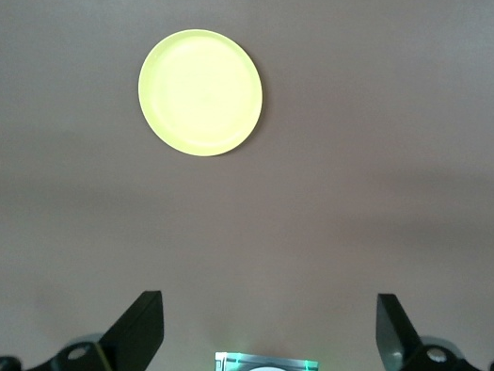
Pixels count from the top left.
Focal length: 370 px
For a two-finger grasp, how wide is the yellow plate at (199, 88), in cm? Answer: 18.6
